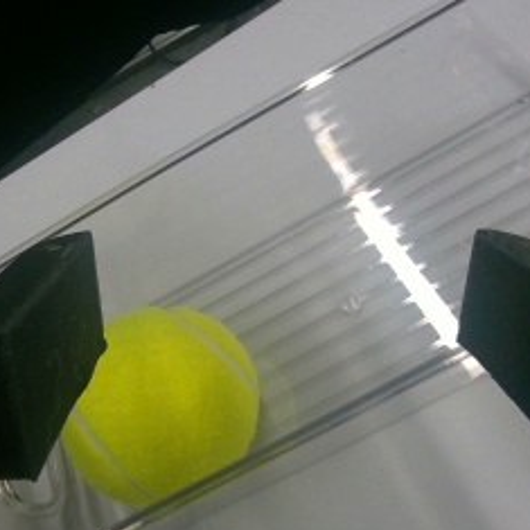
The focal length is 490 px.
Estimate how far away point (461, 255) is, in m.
0.197
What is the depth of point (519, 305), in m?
0.085
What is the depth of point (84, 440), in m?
0.154
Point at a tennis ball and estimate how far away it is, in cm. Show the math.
Position in the image: (163, 418)
Endpoints: (129, 502), (206, 317)
Apparent span = √((206 − 129)² + (502 − 317)²) = 200 px
True span ≈ 6.5 cm
Depth = focal length × true span / apparent span = 490 × 6.5 / 200 = 15.9 cm
